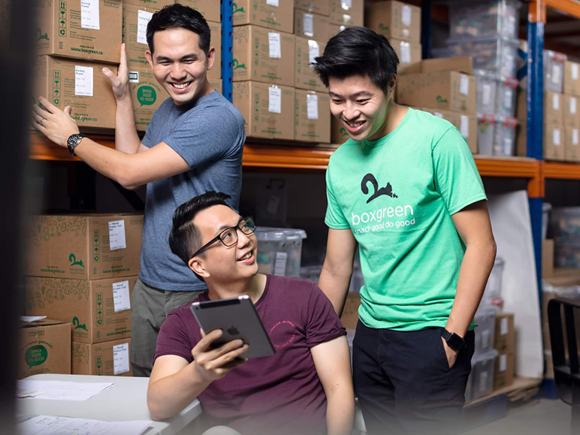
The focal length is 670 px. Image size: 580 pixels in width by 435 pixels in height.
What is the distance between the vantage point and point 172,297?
2139 mm

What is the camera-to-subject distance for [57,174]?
11.3ft

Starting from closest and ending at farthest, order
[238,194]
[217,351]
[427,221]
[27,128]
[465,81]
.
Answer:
[27,128] → [217,351] → [427,221] → [238,194] → [465,81]

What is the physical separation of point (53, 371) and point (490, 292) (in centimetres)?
273

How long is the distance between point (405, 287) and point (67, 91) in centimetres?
133

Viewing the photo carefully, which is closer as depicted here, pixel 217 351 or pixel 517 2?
pixel 217 351

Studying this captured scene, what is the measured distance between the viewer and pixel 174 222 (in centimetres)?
184

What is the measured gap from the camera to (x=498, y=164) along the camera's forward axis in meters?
4.12

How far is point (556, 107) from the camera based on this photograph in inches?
183

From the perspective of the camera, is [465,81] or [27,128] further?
[465,81]

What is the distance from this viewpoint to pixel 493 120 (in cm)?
421

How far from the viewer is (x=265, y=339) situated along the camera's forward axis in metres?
1.35

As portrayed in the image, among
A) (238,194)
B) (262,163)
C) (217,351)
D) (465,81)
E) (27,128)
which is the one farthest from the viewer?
(465,81)

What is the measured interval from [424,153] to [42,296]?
1571 mm

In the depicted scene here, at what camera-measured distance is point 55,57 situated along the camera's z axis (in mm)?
2243

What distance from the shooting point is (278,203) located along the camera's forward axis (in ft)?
13.8

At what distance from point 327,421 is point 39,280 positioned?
135 cm

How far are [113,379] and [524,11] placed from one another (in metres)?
4.27

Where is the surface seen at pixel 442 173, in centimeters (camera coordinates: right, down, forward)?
(38, -11, 168)

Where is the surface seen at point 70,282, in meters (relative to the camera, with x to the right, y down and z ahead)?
(-0.80, 0.24, 2.46)

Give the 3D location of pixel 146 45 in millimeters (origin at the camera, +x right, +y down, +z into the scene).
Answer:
(-537, -645, 2518)

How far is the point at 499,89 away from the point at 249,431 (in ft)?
10.8

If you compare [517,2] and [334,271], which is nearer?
[334,271]
